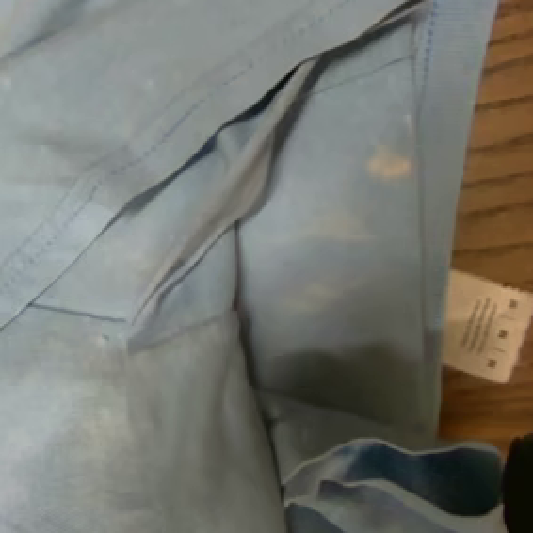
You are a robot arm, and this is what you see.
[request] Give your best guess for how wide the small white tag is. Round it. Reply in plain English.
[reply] The span of the small white tag from edge to edge is 2 cm.
